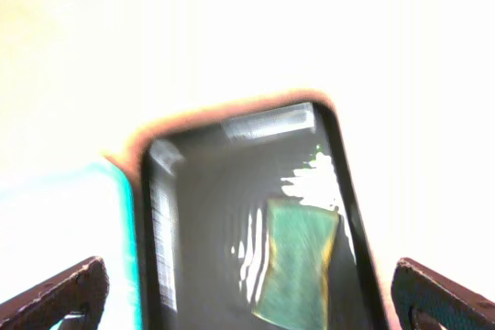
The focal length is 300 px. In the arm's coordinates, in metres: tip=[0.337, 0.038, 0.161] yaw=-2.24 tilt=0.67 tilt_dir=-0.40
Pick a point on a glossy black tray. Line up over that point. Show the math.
Glossy black tray: pixel (206, 184)
Spot straight below the gripper: (291, 245)
Gap right in the image: about -0.084 m
Gap up in the image: about 0.057 m
Image right, in the arm's axes = (cos(yaw), sin(yaw)) = (cos(-2.24), sin(-2.24)) = (-0.620, -0.784)
Image up, in the arm's axes = (-sin(yaw), cos(yaw)) = (0.784, -0.620)
Move = gap right * image right + gap up * image up = -0.084 * (-0.620, -0.784) + 0.057 * (0.784, -0.620) = (0.097, 0.031) m
New position = tip + move = (0.337, 0.038) + (0.097, 0.031) = (0.434, 0.069) m
Distance to move = sqrt(0.097^2 + 0.031^2) = 0.102 m
Lined up before moving (within 0.02 m)? 0.102 >= 0.02, so no
